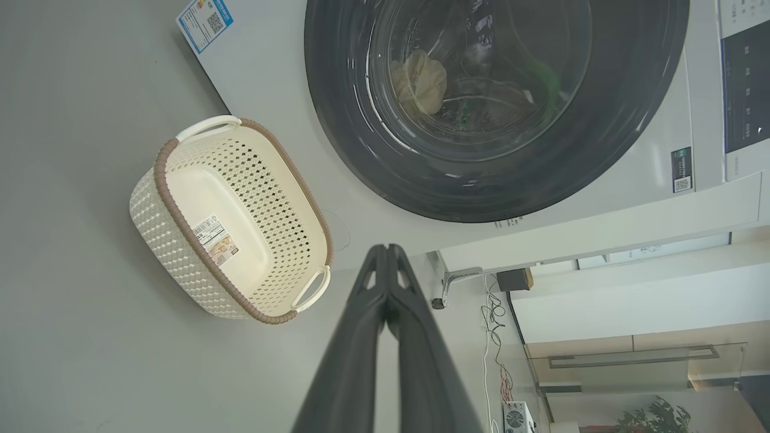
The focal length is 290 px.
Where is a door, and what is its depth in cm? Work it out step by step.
Pixel: (631, 120)
Endpoints: (316, 111), (656, 111)
Span in pixels = 656 - 316 = 340 px
True span ≈ 45.0 cm
Depth = focal length * true span / span in pixels = 290 * 45.0 / 340 = 38.4 cm
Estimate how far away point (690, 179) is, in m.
0.39
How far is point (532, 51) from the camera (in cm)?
39.6
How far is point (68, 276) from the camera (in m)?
0.31
